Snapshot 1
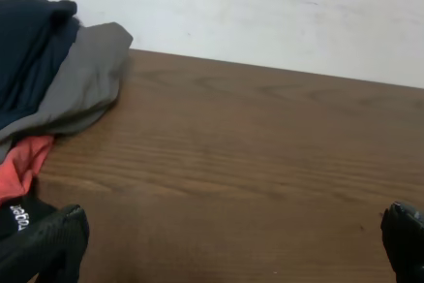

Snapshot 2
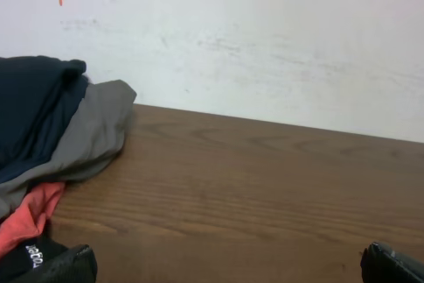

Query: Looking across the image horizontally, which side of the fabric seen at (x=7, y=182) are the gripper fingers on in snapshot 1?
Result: Right.
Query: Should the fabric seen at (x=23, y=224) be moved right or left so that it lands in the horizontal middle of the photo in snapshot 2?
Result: Right.
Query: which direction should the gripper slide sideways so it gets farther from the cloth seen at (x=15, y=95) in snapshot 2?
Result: Right.
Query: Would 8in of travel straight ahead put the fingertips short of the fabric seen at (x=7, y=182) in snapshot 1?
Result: Nope.
